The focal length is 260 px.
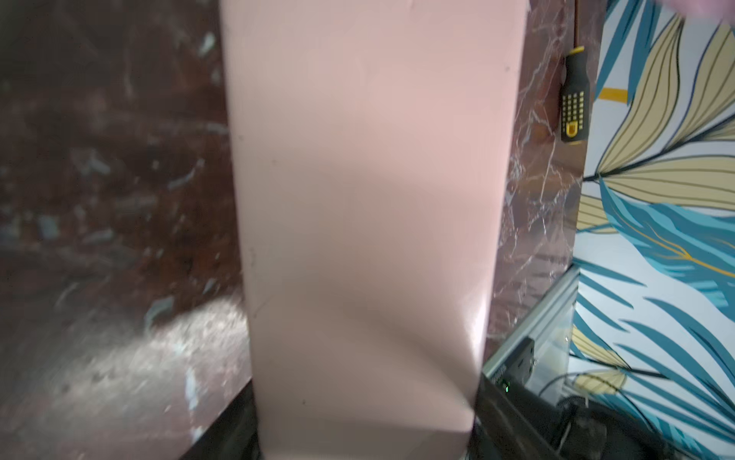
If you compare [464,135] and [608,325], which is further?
[608,325]

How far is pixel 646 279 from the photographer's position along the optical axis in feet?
1.419

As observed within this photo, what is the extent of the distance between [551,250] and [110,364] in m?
0.481

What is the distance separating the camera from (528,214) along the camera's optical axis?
31.6 centimetres

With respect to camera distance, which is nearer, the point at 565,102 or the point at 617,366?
the point at 565,102

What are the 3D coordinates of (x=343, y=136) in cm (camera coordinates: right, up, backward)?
(-0.5, 2.0, -6.0)

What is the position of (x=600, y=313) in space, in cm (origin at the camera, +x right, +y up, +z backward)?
(46.0, -15.8, -50.7)

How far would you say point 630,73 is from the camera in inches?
14.57

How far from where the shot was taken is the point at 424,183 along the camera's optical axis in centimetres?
6.3

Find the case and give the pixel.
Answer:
(366, 199)

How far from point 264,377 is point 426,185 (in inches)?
2.65

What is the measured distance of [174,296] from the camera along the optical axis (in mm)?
111

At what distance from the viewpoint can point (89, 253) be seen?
0.304 feet

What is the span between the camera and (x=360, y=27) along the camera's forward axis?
0.184 feet

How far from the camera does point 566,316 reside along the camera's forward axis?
0.509 metres

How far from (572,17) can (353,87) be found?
0.386 m

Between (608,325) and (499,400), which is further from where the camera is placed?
(608,325)
